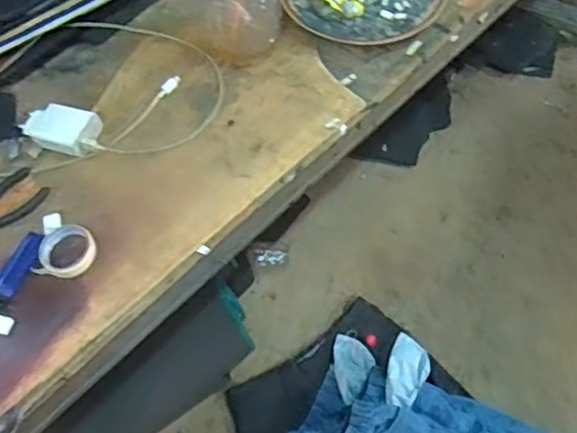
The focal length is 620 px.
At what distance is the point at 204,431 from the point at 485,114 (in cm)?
99.6

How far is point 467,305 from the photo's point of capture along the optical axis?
1407 millimetres

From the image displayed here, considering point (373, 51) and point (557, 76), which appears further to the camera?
point (557, 76)

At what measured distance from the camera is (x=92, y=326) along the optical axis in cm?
58.1

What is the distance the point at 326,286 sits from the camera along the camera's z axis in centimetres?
139.2

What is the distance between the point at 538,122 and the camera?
1.548 metres

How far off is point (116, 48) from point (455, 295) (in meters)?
0.964

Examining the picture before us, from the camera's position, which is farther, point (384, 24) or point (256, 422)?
point (256, 422)

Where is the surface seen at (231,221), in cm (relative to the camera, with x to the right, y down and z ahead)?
(-5.6, 0.3, 63.0)

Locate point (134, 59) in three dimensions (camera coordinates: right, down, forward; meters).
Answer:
(-0.183, -0.189, 0.730)

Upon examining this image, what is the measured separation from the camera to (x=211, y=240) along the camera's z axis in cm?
62.3

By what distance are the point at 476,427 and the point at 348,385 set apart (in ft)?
0.825

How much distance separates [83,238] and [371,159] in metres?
0.997

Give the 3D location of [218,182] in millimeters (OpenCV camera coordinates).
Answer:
(-71, -38, 642)

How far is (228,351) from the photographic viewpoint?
4.192 ft

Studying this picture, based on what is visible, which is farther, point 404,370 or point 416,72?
point 404,370

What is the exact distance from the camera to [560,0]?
67.29 inches

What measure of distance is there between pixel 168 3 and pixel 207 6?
0.414ft

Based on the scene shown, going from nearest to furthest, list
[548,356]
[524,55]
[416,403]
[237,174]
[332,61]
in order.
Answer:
[237,174], [332,61], [416,403], [548,356], [524,55]

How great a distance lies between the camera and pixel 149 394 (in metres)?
1.231

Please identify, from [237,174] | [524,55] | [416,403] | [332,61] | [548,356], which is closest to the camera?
[237,174]

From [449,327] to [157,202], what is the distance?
3.062 feet

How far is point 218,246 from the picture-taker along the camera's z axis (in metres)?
0.649
